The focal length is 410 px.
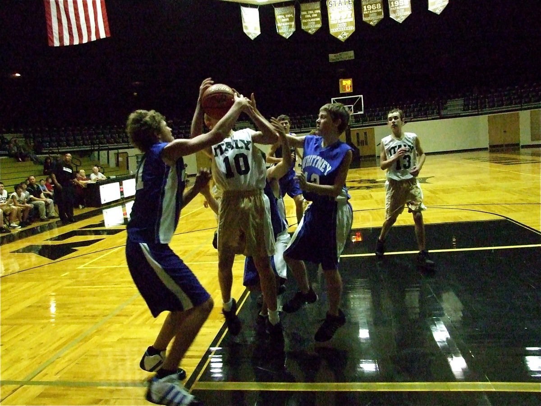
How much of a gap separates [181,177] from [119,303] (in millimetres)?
2324

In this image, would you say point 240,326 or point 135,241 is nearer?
point 135,241

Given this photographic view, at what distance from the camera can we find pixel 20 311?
4.06 m

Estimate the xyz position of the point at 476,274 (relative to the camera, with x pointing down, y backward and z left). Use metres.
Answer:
(0.69, -3.96, -2.00)

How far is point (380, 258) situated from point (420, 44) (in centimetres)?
2034

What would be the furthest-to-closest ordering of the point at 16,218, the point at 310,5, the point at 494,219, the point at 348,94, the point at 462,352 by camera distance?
the point at 348,94 > the point at 310,5 > the point at 16,218 > the point at 494,219 > the point at 462,352

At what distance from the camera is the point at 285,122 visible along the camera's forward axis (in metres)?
3.90

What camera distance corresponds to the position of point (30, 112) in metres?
18.3

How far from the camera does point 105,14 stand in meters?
8.61

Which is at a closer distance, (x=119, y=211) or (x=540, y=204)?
(x=540, y=204)

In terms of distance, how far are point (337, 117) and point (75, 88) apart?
19.0m

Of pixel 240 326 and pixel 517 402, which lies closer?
pixel 517 402

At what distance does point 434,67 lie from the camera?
23.2m

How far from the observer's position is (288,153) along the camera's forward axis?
9.69 feet

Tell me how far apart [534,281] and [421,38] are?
20588 millimetres

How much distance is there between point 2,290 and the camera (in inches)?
189

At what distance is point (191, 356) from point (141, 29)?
16383mm

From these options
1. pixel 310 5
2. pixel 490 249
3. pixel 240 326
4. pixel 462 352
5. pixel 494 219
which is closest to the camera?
pixel 462 352

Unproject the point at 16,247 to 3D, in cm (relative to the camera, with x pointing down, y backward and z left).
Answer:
(80, -739, 460)

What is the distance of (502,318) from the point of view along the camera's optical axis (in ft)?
9.89

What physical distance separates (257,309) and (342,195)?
4.44ft

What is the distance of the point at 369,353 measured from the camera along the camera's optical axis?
2660mm

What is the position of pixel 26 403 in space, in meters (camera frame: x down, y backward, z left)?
(1.19, -2.43, 1.45)
